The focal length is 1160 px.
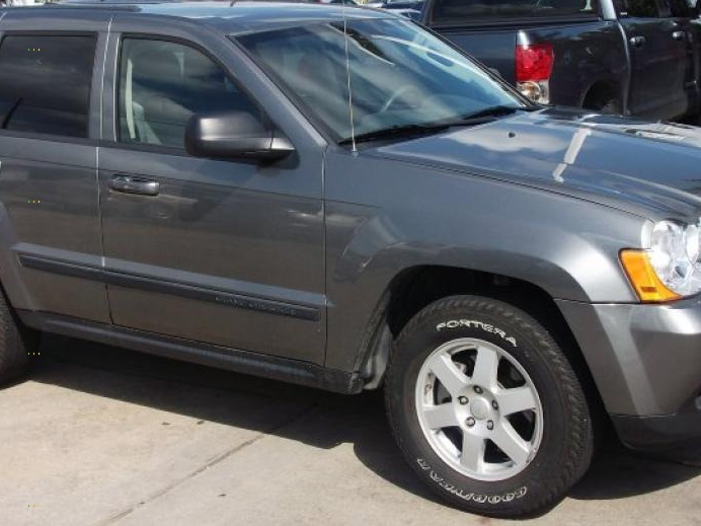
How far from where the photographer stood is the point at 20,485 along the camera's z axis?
456 cm

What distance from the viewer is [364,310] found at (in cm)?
419

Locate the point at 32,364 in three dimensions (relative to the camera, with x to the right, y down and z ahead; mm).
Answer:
(-1620, 517, 5916)

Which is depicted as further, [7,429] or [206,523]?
[7,429]

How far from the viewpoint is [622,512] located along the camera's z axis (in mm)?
4086

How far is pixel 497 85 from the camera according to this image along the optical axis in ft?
18.0

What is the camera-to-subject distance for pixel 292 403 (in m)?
5.32

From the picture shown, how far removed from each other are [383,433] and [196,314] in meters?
0.96

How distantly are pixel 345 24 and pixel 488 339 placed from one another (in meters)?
1.81

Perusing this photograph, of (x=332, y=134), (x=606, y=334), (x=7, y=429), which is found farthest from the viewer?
(x=7, y=429)

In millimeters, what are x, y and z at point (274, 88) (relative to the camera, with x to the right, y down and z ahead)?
(-294, -670, 4441)

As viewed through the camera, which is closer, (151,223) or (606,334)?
(606,334)

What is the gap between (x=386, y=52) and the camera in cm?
508

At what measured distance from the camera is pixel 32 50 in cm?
525

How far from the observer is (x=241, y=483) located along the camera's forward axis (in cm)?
446

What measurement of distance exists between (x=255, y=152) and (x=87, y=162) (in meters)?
0.97

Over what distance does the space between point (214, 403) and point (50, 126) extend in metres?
1.46

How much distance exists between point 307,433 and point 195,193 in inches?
46.0

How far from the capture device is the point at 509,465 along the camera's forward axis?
404 cm

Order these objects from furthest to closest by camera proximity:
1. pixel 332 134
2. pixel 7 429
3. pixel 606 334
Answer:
1. pixel 7 429
2. pixel 332 134
3. pixel 606 334

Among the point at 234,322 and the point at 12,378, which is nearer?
the point at 234,322

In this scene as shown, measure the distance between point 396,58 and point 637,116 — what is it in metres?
4.86

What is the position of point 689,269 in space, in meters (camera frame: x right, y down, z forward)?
(1.09, 0.02, 3.73)
